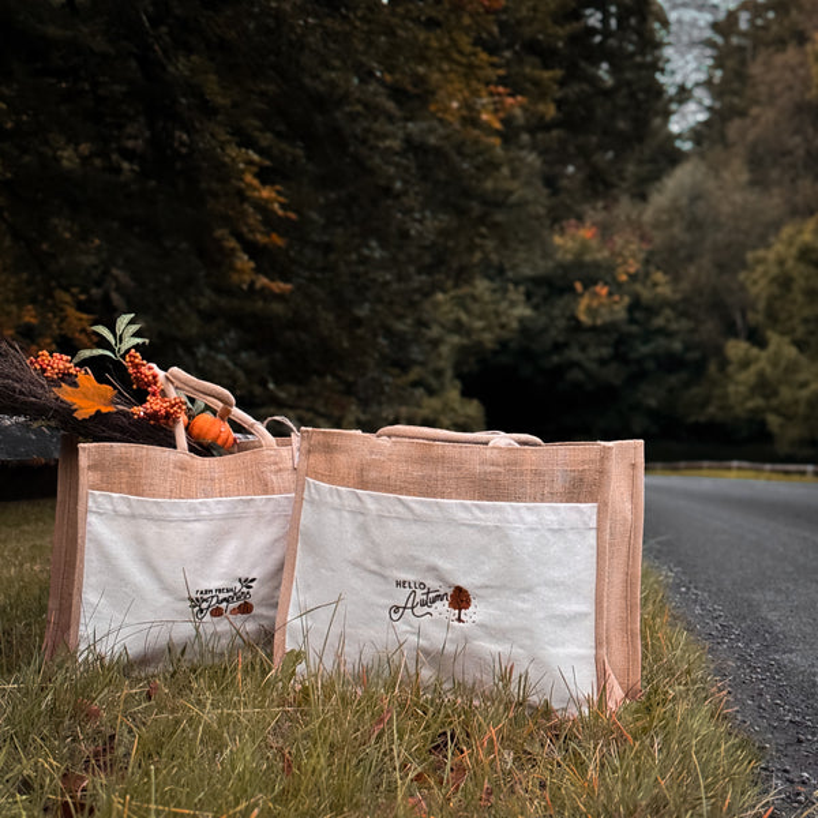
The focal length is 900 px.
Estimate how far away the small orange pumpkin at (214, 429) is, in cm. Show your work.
Endpoints: (187, 426), (235, 440)
Actual size ≈ 16.7 cm
Apparent size = √((235 − 187)² + (440 − 426)²) = 50 px
Depth = focal length × actual size / apparent size = 900 × 16.7 / 50 = 300.6 cm
